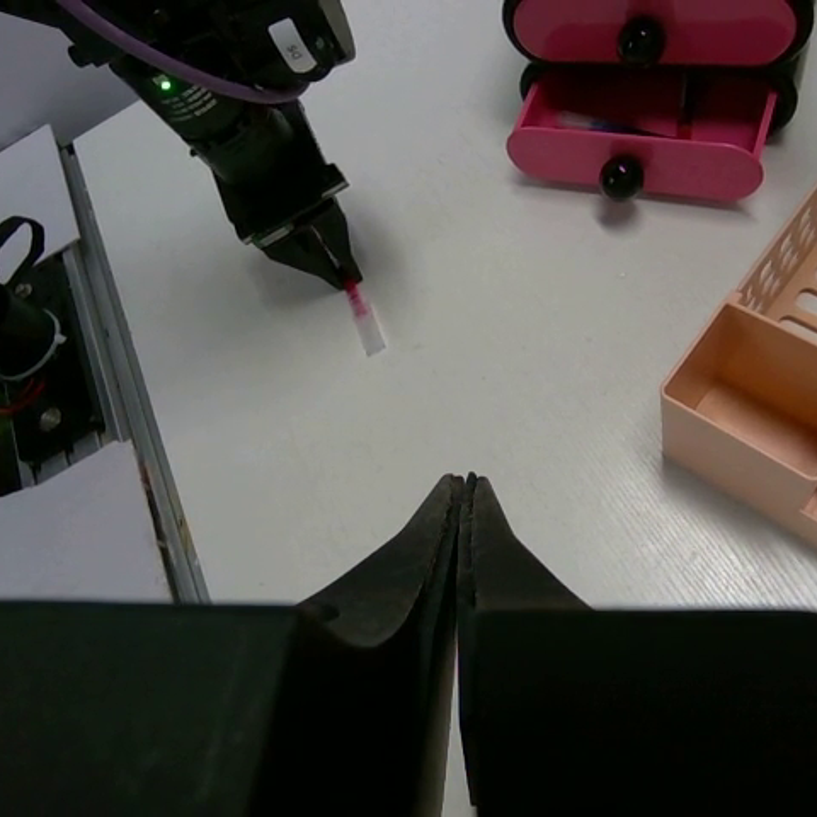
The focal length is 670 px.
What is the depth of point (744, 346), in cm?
36.2
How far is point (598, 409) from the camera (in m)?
0.428
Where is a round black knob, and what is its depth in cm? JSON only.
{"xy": [623, 174], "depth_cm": 44.5}
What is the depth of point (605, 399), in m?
0.430
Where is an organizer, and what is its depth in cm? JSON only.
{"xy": [812, 400], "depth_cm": 36.0}
